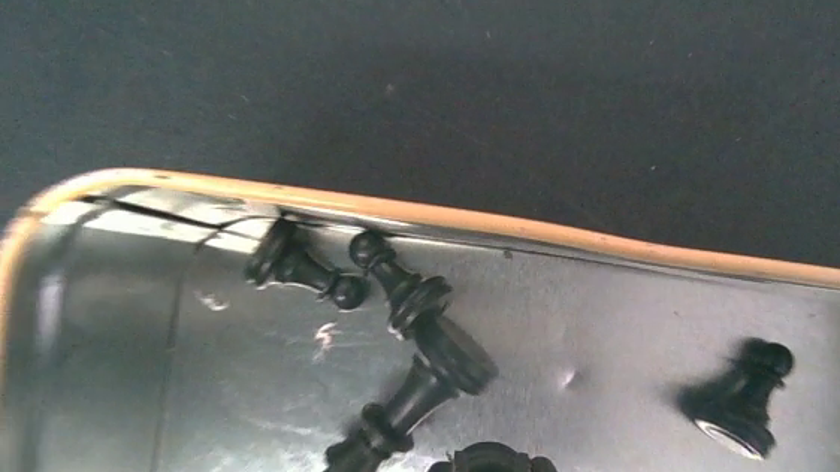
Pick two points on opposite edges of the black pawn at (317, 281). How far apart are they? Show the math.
Physical size: about 2.3 cm
Opposite edges: (261, 244), (355, 307)
Apparent size = sqrt((355 - 261)^2 + (307 - 244)^2) = 113 px
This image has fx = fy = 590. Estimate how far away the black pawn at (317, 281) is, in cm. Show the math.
Distance = focal length * physical size / apparent size = 590 * 2.3 / 113 = 12.0 cm
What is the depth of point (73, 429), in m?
0.135
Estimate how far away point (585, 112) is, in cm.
13.6
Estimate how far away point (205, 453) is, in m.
0.132
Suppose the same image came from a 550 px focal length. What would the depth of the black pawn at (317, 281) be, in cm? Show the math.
Distance = focal length * physical size / apparent size = 550 * 2.3 / 113 = 11.2 cm
